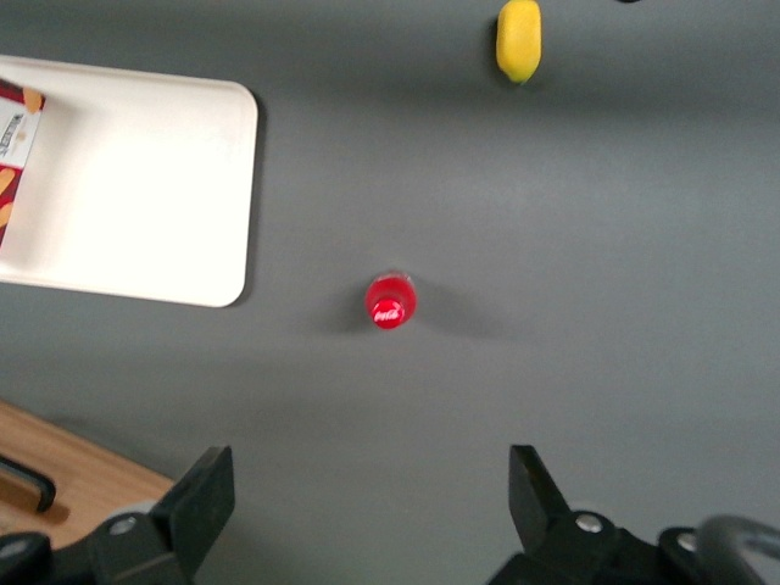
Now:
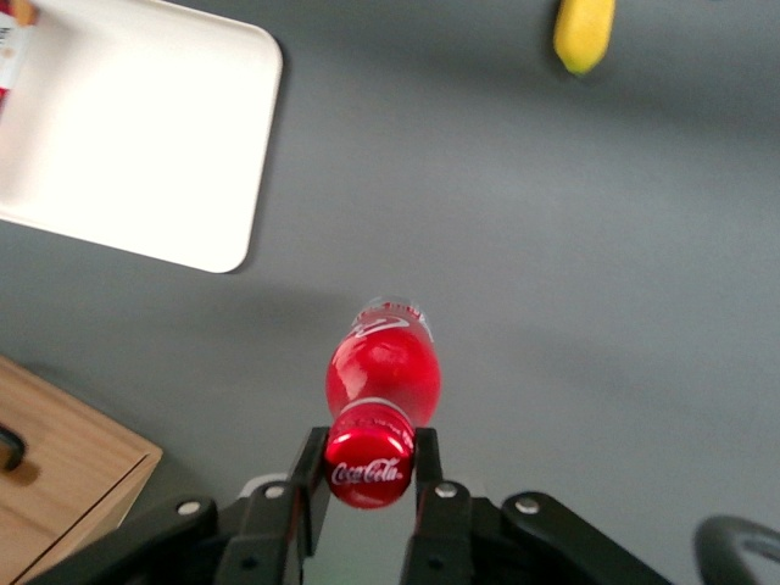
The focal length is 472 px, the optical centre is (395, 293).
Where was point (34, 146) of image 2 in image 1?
[47, 214]
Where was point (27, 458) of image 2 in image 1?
[57, 500]
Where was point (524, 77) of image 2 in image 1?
[474, 92]
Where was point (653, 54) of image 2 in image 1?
[586, 56]
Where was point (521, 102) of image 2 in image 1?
[475, 115]
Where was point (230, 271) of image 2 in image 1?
[231, 303]
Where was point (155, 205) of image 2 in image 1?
[158, 252]
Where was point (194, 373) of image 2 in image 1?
[207, 405]
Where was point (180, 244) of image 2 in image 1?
[184, 284]
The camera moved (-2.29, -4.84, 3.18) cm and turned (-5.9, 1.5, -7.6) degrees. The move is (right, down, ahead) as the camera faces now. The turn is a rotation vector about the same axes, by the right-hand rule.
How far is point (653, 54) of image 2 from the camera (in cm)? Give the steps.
Same point in image 1: (586, 56)
Lens distortion: small
Corrected for the turn = (586, 56) rotated by (5.9, -1.5, 7.6) degrees = (616, 24)
Parallax in x = 616 - 653 = -37 px
Pixels from centre = 616 - 395 = 221 px
Depth = (focal length * move right - pixels from centre * move ahead) / parallax = (472 * (-2.29) - 221 * 3.18) / (-37) = (-1080.88 - 702.78) / (-37) = -1783.66 / (-37) = 48.2 cm
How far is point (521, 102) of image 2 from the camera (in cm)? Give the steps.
Same point in image 1: (475, 115)
Lens distortion: small
Corrected for the turn = (475, 115) rotated by (5.9, -1.5, 7.6) degrees = (493, 70)
Parallax in y = 70 - 102 = -32 px
Pixels from centre = 70 - 293 = -223 px
Depth = (focal length * move down - pixels from centre * move ahead) / parallax = (472 * (-4.84) - (-223) * 3.18) / (-32) = (-2284.48 - (-709.14)) / (-32) = -1575.34 / (-32) = 49.2 cm
